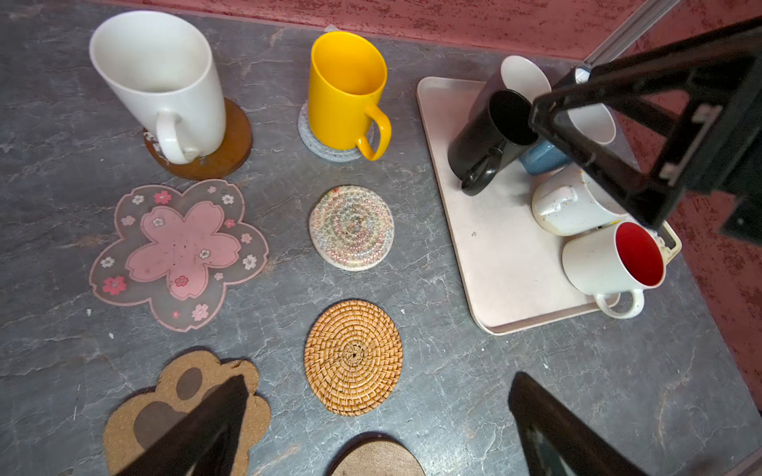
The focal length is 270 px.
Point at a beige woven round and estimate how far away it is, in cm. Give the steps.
Location: (353, 351)
Edge pixels: (304, 357), (402, 357)
Size in pixels = 402 - 304 = 98 px
Actual size ≈ 10.7 cm
Distance from the camera = focal length × actual size / size in pixels = 270 × 10.7 / 98 = 29.5 cm
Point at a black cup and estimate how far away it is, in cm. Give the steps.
Location: (496, 136)
Edge pixels: (471, 120), (510, 162)
Size in pixels = √((510 - 471)² + (162 - 120)²) = 57 px
Actual size ≈ 7.1 cm
Distance from the camera = focal length × actual size / size in pixels = 270 × 7.1 / 57 = 33.6 cm
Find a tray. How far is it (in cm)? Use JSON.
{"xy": [520, 290], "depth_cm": 37.4}
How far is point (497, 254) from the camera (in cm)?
38.1
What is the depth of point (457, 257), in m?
0.35
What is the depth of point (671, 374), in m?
0.40
